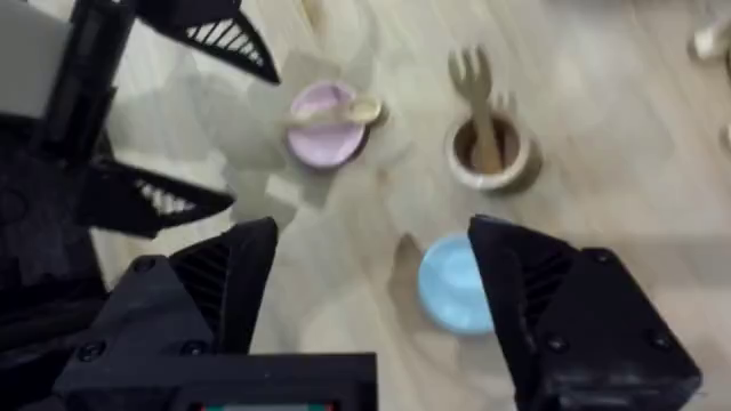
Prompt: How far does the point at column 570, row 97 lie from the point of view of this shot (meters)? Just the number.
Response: 0.318

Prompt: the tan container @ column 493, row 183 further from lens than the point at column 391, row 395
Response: no

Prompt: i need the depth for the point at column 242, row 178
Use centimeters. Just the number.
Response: 42.4

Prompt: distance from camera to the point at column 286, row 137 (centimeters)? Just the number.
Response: 40.5

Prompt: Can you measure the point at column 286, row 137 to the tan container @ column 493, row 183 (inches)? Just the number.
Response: 8.3

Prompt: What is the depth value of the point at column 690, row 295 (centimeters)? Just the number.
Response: 29.6

